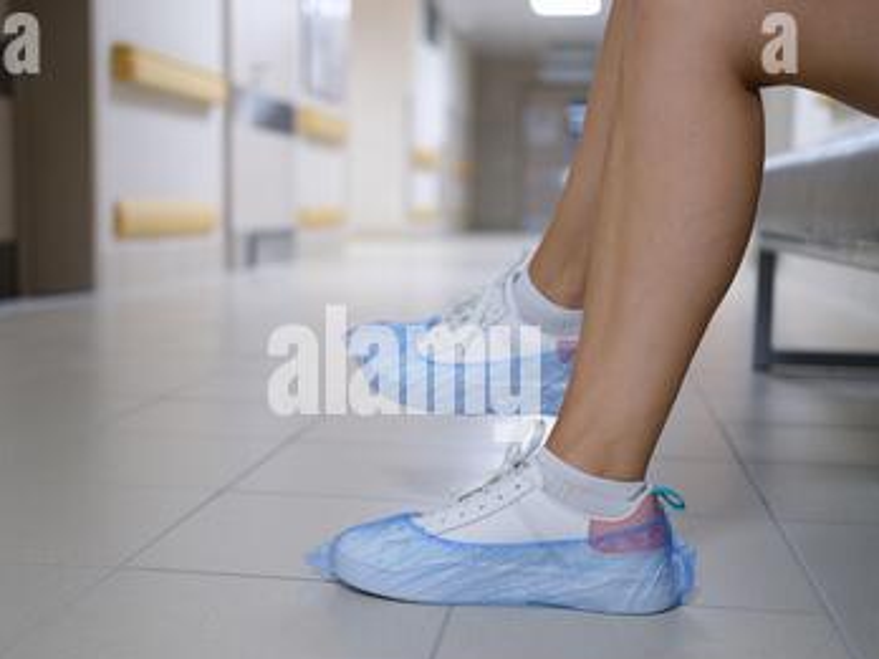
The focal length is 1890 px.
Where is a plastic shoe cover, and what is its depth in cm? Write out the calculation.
Position in the image: (521, 571)
Opposite edges: (314, 566), (693, 566)
Apparent size = 693 - 314 = 379 px
Physical size: about 27.9 cm
Distance from the camera = focal length * physical size / apparent size = 1890 * 27.9 / 379 = 139.1 cm
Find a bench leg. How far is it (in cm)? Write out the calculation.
Position in the image: (766, 311)
Opposite edges: (764, 372), (766, 248)
Apparent size = sqrt((766 - 764)^2 + (372 - 248)^2) = 124 px
Physical size: about 17.5 cm
Distance from the camera = focal length * physical size / apparent size = 1890 * 17.5 / 124 = 266.7 cm
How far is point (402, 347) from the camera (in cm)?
179.3
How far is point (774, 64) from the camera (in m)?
1.325
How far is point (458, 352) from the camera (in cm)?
176.0
